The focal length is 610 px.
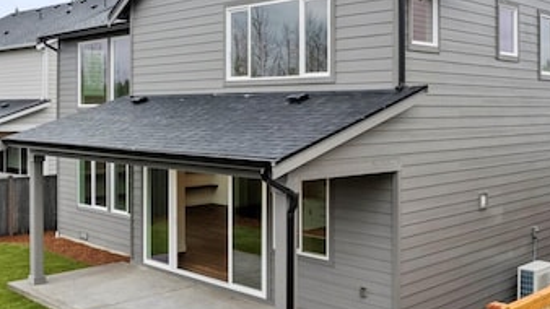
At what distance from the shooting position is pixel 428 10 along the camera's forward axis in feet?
29.7

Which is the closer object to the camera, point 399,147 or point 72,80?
point 399,147

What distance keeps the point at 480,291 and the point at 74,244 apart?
351 inches

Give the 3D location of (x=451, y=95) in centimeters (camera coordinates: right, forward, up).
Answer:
(261, 947, 91)

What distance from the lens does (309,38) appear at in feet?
31.1

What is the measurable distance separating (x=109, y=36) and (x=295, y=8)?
6.46 metres

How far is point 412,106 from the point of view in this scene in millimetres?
8499

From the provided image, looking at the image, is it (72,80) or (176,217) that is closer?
(176,217)

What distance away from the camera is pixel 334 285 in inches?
363

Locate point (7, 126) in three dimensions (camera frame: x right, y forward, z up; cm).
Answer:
(-837, 1837, 87)

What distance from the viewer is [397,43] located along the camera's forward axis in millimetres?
8458

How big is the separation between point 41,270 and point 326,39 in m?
6.31

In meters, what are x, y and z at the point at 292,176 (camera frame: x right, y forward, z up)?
(0.18, 7.01, -0.24)

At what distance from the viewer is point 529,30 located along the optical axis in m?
11.2

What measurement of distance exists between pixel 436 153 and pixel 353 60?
1.82 metres

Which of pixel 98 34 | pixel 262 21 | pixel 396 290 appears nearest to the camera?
pixel 396 290

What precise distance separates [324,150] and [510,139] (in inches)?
194

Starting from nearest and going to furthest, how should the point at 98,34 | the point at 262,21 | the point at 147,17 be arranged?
the point at 262,21
the point at 147,17
the point at 98,34

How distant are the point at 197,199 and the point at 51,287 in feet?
14.7

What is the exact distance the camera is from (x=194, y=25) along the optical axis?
36.9 feet

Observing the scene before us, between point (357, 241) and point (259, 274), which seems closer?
point (357, 241)

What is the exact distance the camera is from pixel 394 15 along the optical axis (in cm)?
845

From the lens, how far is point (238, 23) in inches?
414
